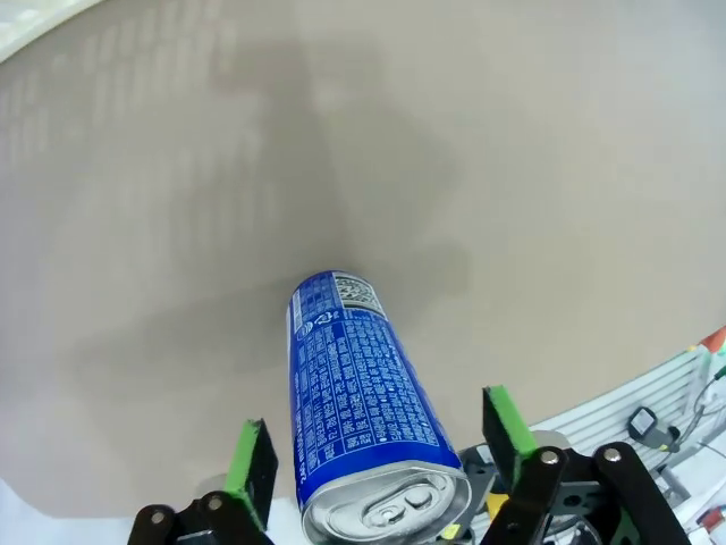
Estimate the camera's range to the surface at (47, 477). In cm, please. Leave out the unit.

27.1

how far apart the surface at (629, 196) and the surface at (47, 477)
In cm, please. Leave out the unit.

54.2

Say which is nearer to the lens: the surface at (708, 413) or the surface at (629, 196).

surface at (629, 196)

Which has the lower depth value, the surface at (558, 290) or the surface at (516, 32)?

surface at (516, 32)

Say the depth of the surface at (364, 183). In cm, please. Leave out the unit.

20.9

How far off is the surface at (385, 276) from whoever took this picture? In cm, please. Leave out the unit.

23.6

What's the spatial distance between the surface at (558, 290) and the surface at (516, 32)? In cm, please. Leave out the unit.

17.0

